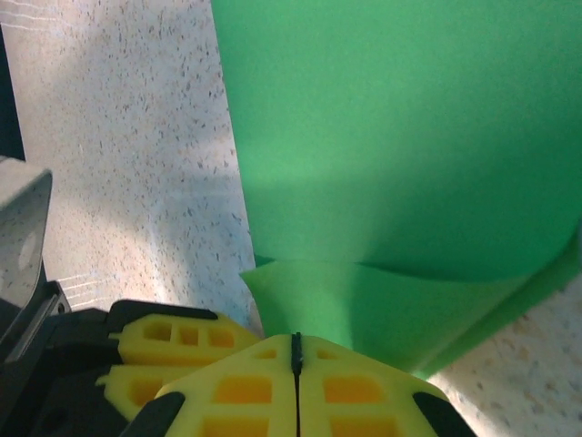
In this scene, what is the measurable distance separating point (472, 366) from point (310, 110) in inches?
3.19

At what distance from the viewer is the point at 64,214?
399mm

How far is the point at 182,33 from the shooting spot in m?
0.15

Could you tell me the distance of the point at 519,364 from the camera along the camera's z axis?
7.6 cm

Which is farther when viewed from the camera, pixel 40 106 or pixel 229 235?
pixel 40 106

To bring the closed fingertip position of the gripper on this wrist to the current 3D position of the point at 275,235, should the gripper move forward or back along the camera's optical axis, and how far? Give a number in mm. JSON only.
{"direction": "forward", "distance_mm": 36}

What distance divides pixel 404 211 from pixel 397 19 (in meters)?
0.05

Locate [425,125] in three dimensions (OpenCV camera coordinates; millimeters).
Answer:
(31, -23, 83)

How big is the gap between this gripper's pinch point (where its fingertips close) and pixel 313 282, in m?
0.03

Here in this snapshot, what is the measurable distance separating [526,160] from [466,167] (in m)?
0.01

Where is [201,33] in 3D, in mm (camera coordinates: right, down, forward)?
(-37, -77, 144)

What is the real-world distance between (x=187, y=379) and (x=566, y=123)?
84mm

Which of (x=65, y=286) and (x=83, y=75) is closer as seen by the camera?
(x=83, y=75)

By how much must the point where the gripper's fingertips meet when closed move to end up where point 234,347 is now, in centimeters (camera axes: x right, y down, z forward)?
(-2.3, 1.1, 3.7)

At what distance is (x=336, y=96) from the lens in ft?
0.33

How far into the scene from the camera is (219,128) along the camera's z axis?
145 millimetres

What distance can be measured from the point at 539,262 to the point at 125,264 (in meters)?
0.26

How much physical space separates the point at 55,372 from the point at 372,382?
0.10 meters

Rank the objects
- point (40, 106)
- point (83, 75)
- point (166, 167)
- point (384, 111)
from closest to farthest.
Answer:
point (384, 111)
point (166, 167)
point (83, 75)
point (40, 106)

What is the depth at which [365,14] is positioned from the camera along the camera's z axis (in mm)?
90

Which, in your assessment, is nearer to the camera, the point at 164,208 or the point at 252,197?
the point at 252,197

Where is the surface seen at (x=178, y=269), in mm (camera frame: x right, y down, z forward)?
(-62, 26, 194)

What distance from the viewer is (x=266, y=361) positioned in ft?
0.24

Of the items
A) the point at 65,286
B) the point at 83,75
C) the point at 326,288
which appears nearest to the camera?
the point at 326,288

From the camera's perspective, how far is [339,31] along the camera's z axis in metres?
0.10

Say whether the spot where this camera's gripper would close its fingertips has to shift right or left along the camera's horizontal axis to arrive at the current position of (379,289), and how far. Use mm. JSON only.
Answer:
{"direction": "right", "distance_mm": 23}

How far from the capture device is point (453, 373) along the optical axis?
0.287ft
